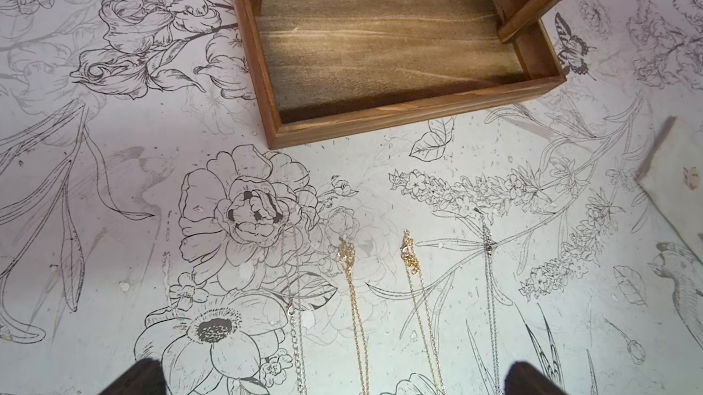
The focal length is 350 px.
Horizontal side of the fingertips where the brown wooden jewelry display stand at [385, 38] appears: right
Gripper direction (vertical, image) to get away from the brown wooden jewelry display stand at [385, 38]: down.
